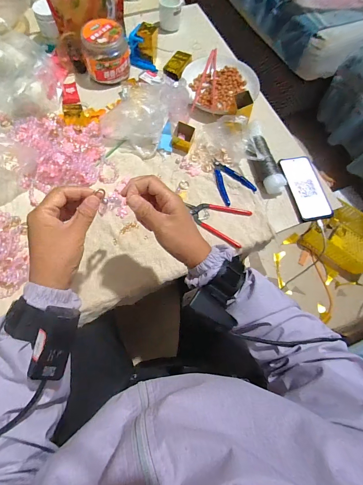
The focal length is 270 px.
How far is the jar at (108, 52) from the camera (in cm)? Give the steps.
Endpoints: (105, 18), (105, 85)
True size ≈ 16.2 cm
Size in pixels = 85 − 18 = 67 px
Distance from the camera = focal length × true size ÷ size in pixels = 270 × 16.2 ÷ 67 = 65.3 cm
